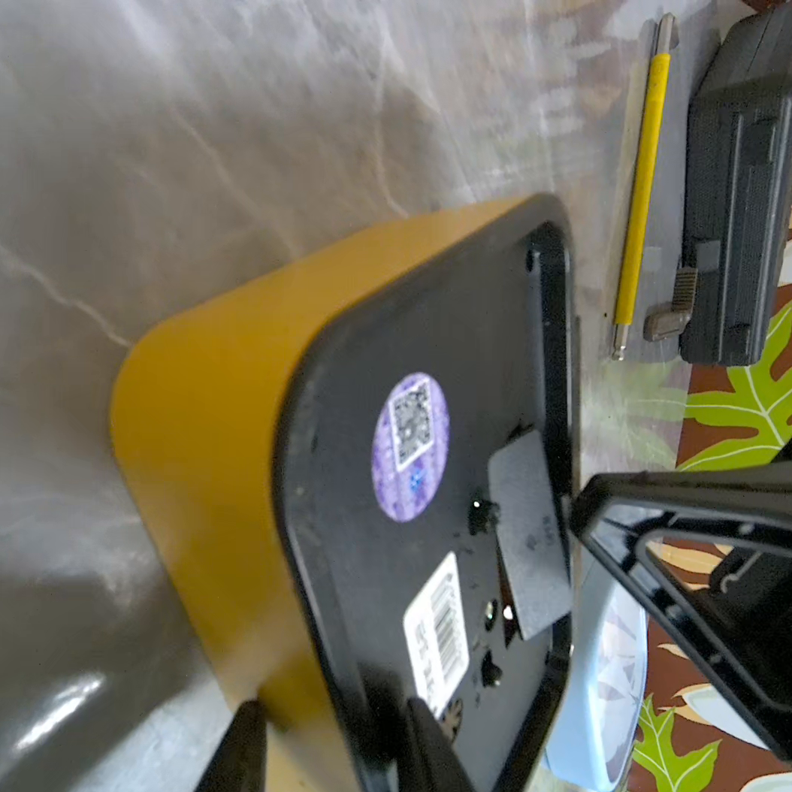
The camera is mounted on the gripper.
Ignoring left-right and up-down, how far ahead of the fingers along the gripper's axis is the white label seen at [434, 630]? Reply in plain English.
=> Along the tool axis, the white label seen at [434, 630] sits beyond the tool tip by 1.0 cm.
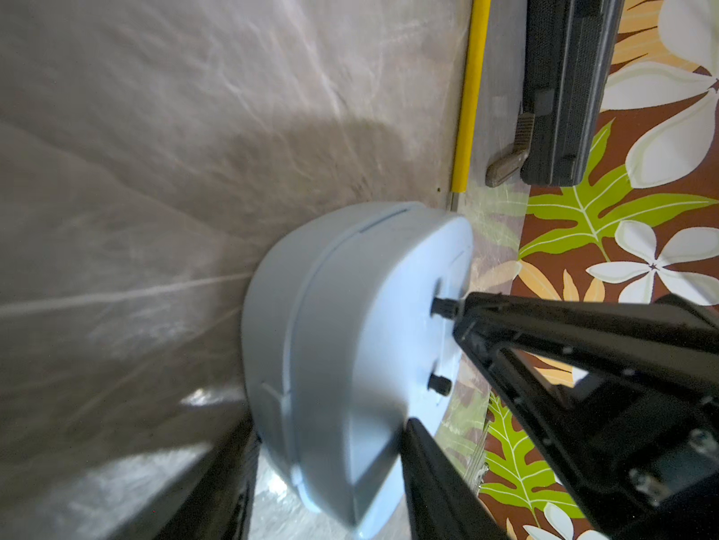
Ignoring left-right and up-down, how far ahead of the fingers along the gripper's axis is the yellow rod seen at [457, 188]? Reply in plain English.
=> Along the tool axis, the yellow rod seen at [457, 188] sits beyond the tool tip by 13.6 cm.
